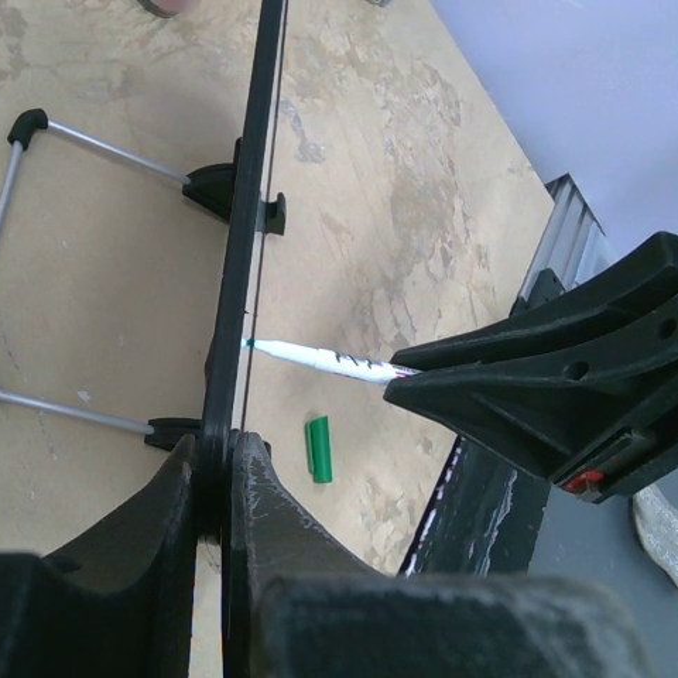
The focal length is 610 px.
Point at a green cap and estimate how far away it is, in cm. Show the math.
Pixel: (319, 424)
Opposite edges: (316, 419), (320, 484)
Apparent size = sqrt((320 - 316)^2 + (484 - 419)^2) = 65 px
Actual size ≈ 4.0 cm
Depth = focal length * actual size / apparent size = 610 * 4.0 / 65 = 37.5 cm
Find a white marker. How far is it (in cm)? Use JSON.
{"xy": [319, 359], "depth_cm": 27.6}
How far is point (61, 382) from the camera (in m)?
0.296
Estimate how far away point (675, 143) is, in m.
0.684
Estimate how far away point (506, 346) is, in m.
0.257
